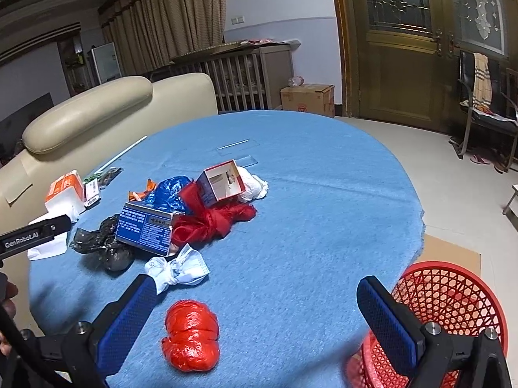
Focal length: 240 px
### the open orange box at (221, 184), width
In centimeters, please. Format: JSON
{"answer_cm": 5.6}

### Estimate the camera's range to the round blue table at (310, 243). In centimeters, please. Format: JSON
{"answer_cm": 28.0}

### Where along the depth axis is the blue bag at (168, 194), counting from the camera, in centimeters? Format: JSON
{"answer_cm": 31.9}

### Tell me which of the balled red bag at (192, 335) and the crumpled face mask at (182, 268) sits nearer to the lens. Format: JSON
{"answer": "balled red bag"}

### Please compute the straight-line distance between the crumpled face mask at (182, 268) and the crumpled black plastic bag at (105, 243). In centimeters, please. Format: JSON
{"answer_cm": 11.9}

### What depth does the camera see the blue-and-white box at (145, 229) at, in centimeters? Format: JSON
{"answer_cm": 27.8}

